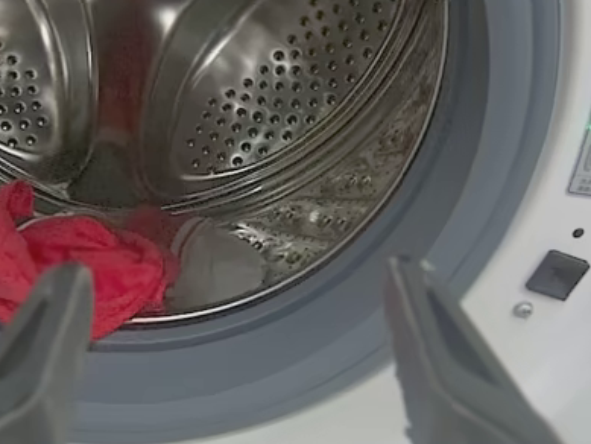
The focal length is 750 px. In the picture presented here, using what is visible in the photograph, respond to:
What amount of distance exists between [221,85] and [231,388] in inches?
15.08

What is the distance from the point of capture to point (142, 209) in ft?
2.298

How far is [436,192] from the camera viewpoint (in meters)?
0.347

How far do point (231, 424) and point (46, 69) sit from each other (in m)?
0.408

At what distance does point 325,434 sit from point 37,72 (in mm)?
431

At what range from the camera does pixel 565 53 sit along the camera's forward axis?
29.7 cm

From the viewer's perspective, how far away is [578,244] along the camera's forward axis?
0.345 metres

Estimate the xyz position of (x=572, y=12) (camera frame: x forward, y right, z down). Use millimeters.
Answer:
(288, 103, -78)

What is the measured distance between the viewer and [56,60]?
2.107 feet

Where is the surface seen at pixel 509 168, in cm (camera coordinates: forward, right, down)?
(31.6, 8.8, -2.2)

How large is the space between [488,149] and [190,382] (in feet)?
0.599

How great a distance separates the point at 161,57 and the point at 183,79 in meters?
0.029

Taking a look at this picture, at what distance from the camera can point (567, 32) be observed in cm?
29.2

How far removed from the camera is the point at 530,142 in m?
0.312

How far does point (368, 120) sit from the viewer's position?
70.8 centimetres

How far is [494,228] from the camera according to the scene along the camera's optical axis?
331 mm

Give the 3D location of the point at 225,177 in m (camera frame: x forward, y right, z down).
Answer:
(0.735, -0.070, -0.043)
